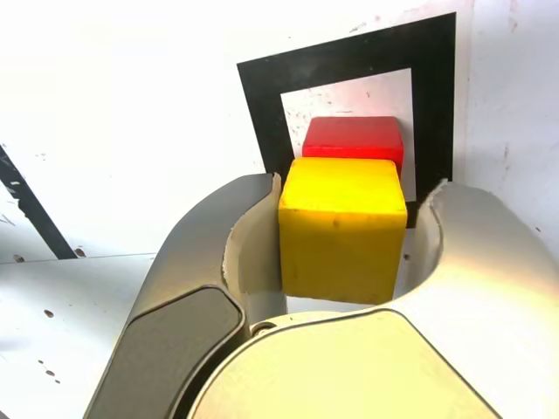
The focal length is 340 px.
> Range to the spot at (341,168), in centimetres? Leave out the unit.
13.0
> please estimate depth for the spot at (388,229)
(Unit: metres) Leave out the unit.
0.107
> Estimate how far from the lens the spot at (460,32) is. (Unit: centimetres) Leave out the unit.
14.2
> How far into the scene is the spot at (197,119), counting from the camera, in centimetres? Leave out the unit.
18.5
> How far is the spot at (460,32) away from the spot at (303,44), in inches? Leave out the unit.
2.6
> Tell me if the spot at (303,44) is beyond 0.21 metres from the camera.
No.
